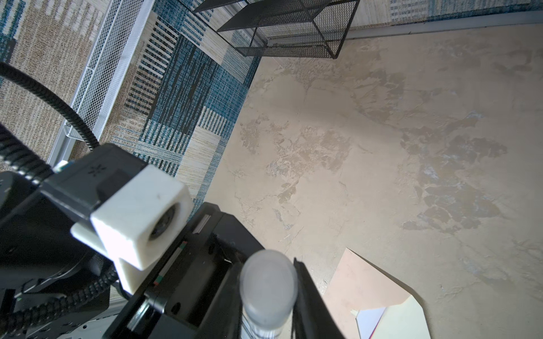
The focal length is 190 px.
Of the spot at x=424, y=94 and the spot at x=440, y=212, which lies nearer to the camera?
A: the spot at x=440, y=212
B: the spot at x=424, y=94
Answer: A
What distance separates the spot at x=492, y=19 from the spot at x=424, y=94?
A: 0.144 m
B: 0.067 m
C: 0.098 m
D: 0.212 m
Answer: A
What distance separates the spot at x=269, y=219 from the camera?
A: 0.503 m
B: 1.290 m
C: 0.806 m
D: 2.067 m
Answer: A
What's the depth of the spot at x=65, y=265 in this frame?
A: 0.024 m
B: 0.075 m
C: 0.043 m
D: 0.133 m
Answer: D
